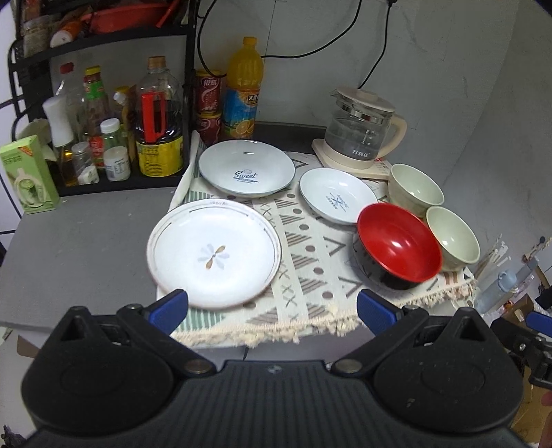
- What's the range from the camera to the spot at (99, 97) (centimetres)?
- Approx. 35.4 cm
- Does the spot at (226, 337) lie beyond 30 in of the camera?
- No
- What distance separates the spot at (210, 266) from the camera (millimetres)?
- Approx. 366 mm
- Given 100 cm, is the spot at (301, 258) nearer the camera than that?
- Yes
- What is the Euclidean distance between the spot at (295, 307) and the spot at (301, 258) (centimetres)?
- Approx. 8.8 cm
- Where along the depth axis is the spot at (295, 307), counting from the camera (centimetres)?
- Approx. 35.0 cm
